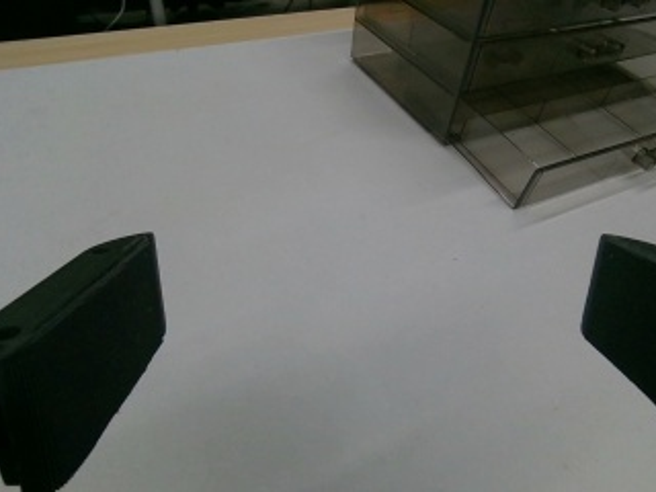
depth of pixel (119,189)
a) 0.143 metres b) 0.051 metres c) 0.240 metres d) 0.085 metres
c
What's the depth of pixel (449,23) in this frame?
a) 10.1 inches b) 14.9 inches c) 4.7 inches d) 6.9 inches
a
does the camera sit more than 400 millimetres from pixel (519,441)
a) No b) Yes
a
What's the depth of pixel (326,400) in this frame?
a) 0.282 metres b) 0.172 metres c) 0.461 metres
b
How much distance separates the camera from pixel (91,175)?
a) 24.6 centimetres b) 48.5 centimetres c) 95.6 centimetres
a
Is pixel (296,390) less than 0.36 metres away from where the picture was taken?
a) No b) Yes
b
